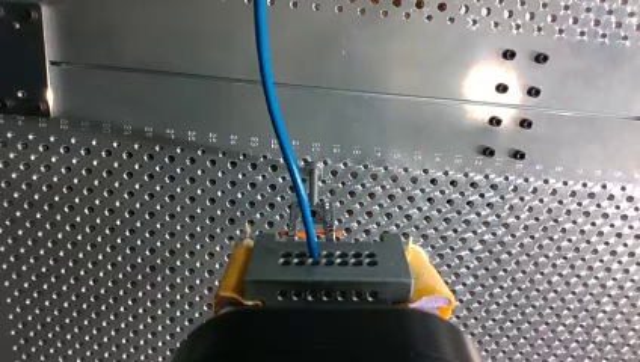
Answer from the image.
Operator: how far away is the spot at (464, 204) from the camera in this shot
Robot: The depth is 46.0 centimetres.
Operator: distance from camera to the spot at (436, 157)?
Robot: It's 44.5 centimetres away.
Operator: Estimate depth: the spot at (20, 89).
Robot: The camera is 41.6 centimetres from the spot at (20, 89).
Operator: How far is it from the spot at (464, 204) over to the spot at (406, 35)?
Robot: Roughly 17.5 centimetres.
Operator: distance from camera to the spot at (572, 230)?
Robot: The camera is 47.0 centimetres from the spot at (572, 230).
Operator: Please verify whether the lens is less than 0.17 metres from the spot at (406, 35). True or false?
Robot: false
